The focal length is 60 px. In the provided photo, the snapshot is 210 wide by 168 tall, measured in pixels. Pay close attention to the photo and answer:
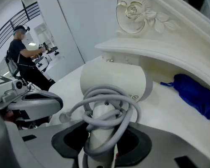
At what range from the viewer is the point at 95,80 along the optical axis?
9.2 centimetres

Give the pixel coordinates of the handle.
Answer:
(100, 145)

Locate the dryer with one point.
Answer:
[195,92]

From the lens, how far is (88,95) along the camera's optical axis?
8.9cm

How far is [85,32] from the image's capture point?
18.05 inches

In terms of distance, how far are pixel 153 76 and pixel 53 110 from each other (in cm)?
25.3

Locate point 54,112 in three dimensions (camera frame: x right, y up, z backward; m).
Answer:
(-0.085, -0.047, -0.083)

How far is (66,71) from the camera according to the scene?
0.949m

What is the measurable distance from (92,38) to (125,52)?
0.451 meters

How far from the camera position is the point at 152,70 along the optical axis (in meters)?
0.158

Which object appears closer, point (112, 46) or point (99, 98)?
point (99, 98)

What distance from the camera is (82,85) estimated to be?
95 mm

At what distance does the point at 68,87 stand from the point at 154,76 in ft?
1.033

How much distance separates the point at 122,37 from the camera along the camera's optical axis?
240 millimetres

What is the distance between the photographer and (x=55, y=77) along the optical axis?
2.785 ft

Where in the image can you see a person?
(23, 53)

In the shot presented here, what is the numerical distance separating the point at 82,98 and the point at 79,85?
0.236 feet

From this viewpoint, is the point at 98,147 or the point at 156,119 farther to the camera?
the point at 156,119

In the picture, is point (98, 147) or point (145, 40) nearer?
point (98, 147)

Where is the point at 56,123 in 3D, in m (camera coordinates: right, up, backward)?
(-0.145, -0.117, -0.138)
